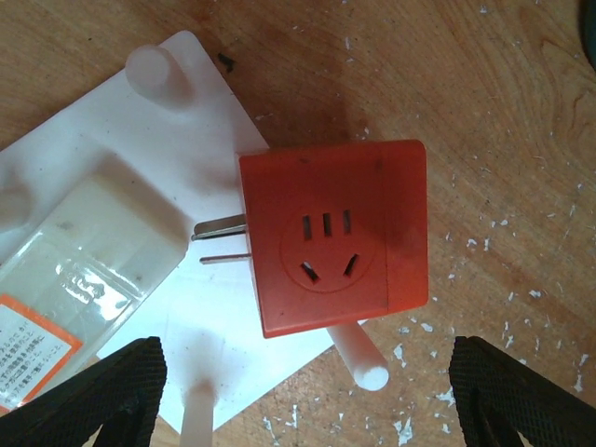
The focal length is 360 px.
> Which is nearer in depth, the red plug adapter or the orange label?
the red plug adapter
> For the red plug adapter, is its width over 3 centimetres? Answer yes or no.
yes
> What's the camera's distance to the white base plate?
17 centimetres
